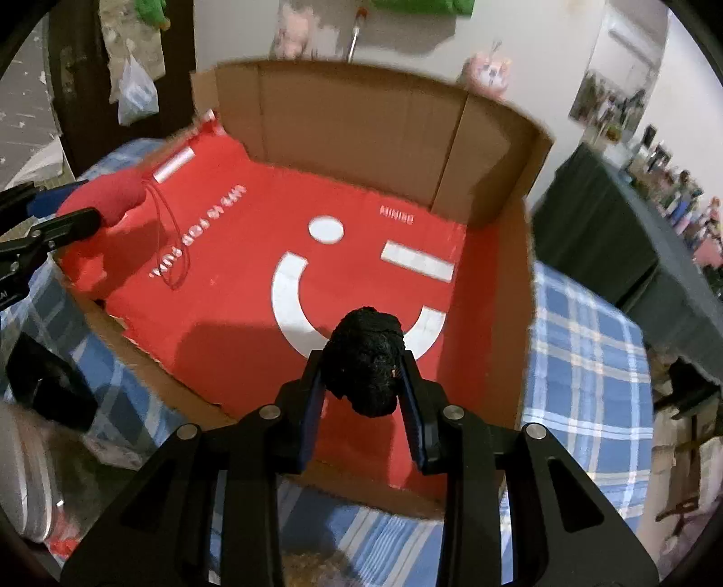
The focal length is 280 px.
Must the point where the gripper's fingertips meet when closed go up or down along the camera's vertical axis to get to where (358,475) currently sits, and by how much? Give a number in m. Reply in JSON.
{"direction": "down", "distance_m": 0.072}

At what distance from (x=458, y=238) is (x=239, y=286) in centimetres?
21.0

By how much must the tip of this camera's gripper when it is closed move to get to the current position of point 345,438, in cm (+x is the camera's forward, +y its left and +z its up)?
(2.1, 0.9, -5.4)

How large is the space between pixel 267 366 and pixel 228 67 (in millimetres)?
318

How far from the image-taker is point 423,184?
0.26 meters

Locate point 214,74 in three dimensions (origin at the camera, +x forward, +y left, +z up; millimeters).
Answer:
(225, 171, 253)

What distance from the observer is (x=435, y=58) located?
71.7cm

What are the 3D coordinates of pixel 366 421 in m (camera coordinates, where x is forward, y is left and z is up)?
(0.159, -0.004, -0.082)

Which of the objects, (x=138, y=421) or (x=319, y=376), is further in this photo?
(x=138, y=421)

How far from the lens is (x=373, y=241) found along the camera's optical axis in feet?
0.82

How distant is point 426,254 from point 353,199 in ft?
0.32

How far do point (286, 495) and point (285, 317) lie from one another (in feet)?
0.40

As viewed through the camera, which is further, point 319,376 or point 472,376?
point 472,376

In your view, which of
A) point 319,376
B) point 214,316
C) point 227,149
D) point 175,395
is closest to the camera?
point 319,376

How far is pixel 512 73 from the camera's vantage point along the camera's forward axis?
2.093 ft

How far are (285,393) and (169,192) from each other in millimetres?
272

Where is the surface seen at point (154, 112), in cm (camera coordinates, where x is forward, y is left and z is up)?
(78.4, 89.2, 76.8)

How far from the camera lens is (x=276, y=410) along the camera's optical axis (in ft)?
0.24

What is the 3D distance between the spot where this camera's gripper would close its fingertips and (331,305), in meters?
0.08

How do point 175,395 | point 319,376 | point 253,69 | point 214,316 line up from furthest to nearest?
point 253,69
point 214,316
point 175,395
point 319,376

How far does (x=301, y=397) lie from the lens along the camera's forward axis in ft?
0.27

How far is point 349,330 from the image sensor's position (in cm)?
10.8

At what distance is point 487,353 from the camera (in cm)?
16.2

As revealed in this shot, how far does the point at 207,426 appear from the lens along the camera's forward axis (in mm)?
111

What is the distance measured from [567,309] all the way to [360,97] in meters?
0.30

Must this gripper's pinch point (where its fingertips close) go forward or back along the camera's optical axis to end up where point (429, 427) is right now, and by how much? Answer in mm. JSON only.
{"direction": "back", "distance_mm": 62}

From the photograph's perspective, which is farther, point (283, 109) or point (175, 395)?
point (283, 109)
